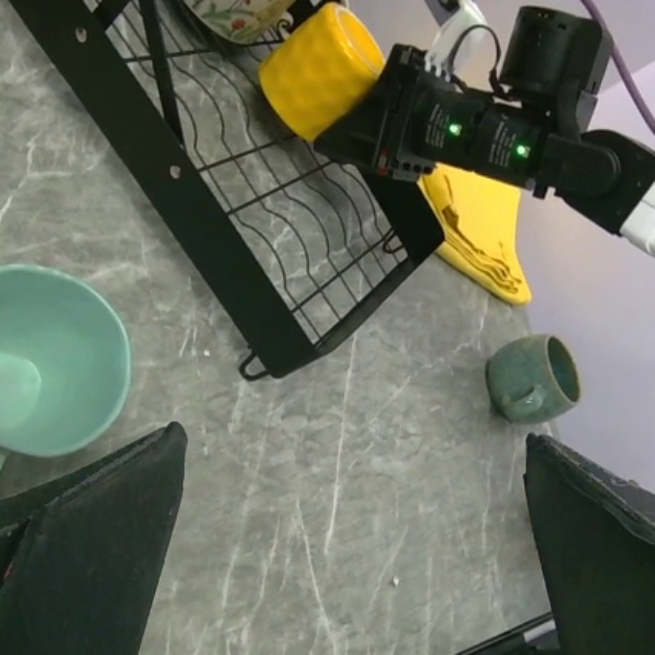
Is the teal-glazed mug at <33, 349> the wrong answer to 'which is more to the right in this image, the teal-glazed mug at <33, 349> or the glossy yellow mug at <323, 69>?'
Answer in JSON.
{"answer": "yes"}
If the arm was aimed at the teal-glazed mug at <33, 349> but stopped at the glossy yellow mug at <323, 69>, on which side of its target did it miss, left or right? Answer in JSON.
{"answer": "right"}
If a lamp at the camera lit two equally pale objects, which would get more light, the glossy yellow mug at <323, 69> or the teal-glazed mug at <33, 349>? Answer in JSON.
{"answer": "the teal-glazed mug"}
